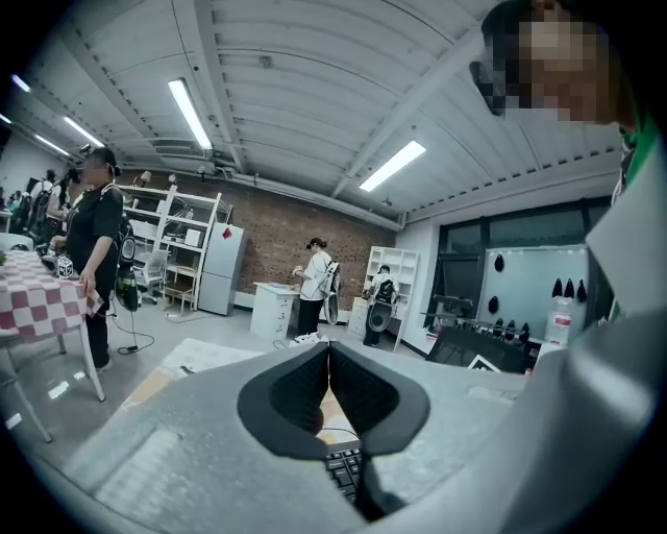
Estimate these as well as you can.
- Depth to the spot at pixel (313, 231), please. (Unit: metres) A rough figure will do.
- 3.4 m
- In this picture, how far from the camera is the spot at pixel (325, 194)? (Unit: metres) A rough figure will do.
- 3.6 m
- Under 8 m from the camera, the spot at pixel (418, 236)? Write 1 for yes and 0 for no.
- 1
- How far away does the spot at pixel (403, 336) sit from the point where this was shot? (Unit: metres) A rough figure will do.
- 3.0 m
